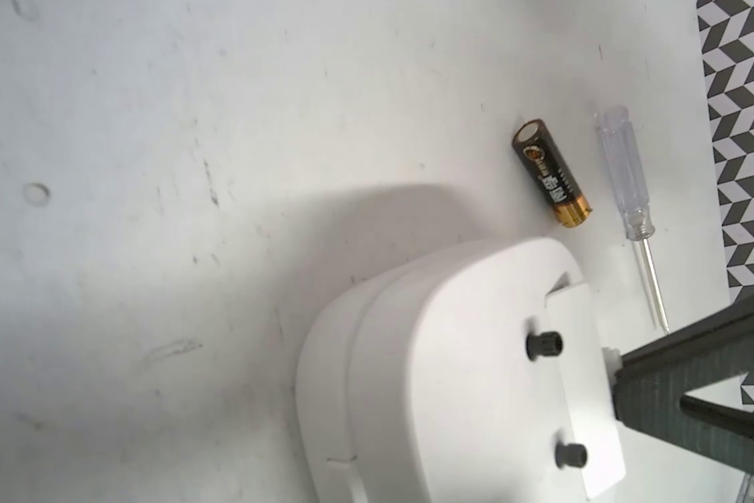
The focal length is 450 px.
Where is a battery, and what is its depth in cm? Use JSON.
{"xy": [535, 147], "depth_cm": 19.0}
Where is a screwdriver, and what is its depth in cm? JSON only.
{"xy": [615, 130], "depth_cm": 26.8}
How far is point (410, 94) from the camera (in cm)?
14.7
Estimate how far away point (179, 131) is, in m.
0.09
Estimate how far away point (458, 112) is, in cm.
16.7
